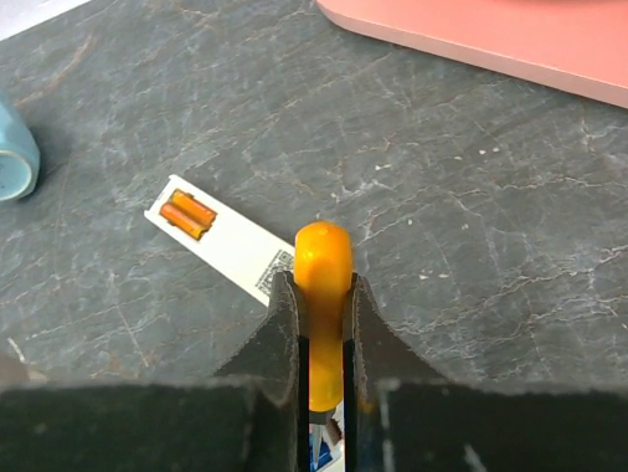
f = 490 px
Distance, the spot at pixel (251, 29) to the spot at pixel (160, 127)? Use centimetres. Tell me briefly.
About 10.8 centimetres apart.
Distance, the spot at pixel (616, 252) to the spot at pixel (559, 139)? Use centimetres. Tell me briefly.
About 6.7 centimetres apart.
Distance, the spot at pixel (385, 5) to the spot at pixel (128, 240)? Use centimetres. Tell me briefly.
About 24.0 centimetres apart.
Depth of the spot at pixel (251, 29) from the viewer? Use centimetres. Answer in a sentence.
I'd estimate 39.2 centimetres.
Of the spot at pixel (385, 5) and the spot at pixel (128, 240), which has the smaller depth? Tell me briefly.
The spot at pixel (385, 5).
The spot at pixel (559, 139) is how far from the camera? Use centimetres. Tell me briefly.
Estimated at 24.6 centimetres.
